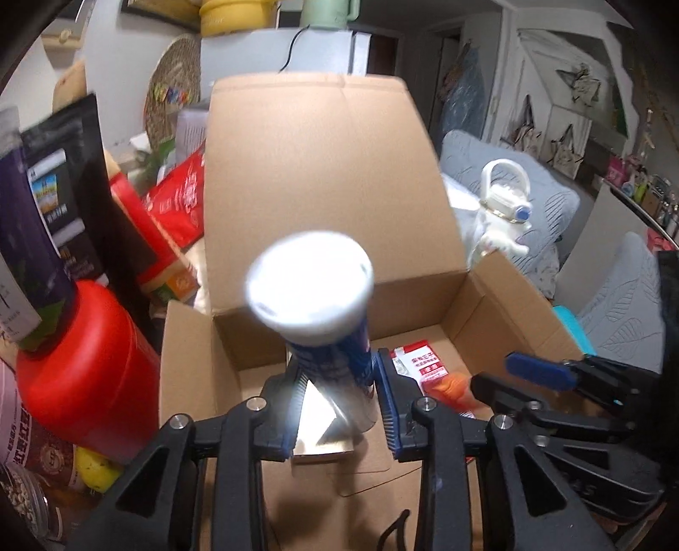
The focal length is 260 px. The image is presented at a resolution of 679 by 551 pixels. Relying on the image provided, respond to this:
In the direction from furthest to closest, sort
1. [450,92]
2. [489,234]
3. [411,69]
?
[411,69] → [450,92] → [489,234]

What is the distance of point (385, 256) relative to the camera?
8.22 inches

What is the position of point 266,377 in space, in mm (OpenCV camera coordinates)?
(-67, 84, 227)

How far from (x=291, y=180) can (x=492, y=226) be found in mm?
292

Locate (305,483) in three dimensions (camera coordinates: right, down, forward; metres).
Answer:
(-0.026, 0.155, 0.163)

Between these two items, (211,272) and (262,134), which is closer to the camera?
(211,272)

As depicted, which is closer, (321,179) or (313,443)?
(313,443)

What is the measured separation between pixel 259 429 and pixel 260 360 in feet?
0.540

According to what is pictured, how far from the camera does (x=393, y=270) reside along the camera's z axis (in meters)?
0.210

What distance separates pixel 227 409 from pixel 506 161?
18.02 inches

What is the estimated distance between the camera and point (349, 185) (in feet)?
0.683

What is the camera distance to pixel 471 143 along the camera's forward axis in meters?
0.574

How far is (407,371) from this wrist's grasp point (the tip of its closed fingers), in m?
0.132

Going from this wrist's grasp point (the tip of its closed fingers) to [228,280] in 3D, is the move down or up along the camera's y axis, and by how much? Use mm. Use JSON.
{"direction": "up", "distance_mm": 40}

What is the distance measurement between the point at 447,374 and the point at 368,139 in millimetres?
242

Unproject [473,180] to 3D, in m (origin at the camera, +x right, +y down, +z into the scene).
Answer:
(0.354, -0.281, 0.577)

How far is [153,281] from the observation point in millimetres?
170

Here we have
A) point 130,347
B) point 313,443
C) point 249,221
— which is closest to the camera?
point 130,347

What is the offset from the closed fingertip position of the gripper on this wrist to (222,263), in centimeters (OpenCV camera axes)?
(-8.3, -5.2, 4.4)

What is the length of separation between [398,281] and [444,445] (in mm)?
162

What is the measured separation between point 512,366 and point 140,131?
2.526 ft

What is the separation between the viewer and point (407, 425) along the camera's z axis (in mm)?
70

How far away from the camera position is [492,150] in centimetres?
54.0

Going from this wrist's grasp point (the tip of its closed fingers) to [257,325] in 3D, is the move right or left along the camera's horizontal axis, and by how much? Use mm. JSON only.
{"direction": "left", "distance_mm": 61}

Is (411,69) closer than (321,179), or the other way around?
(321,179)

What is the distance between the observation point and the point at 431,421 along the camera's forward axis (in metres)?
0.068

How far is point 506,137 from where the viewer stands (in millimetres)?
1318
